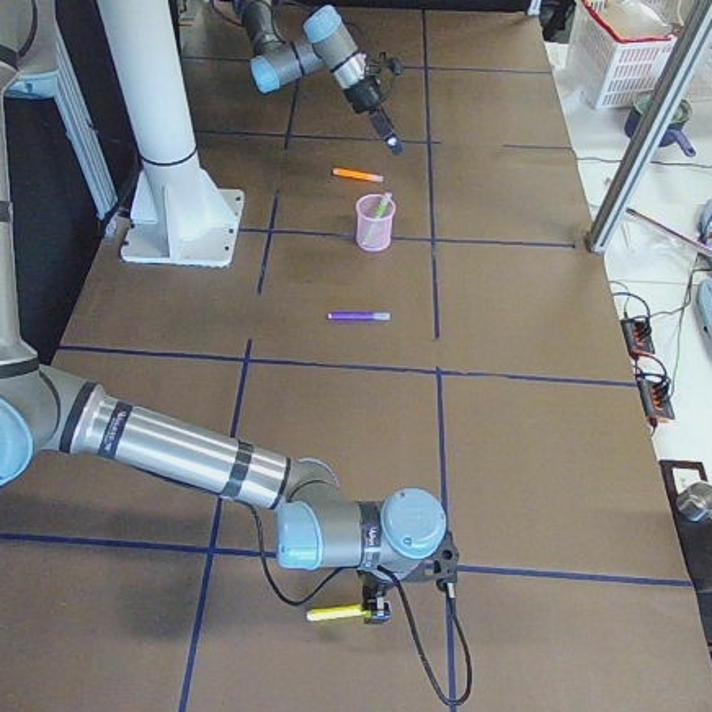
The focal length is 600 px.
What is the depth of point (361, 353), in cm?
126.4
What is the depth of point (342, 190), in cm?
156.7
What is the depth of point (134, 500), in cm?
107.3
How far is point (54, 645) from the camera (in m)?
0.936
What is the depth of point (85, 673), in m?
0.914
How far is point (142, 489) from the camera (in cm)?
108.7
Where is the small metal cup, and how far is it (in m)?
(699, 500), 1.091 m
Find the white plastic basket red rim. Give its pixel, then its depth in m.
(619, 51), 1.803 m
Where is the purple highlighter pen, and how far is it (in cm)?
(332, 315), 132.0 cm
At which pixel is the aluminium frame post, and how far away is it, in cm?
(671, 84), 110.0 cm
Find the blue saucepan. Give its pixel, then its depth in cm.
(675, 137), 176.5 cm
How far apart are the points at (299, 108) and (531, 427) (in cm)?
119.5
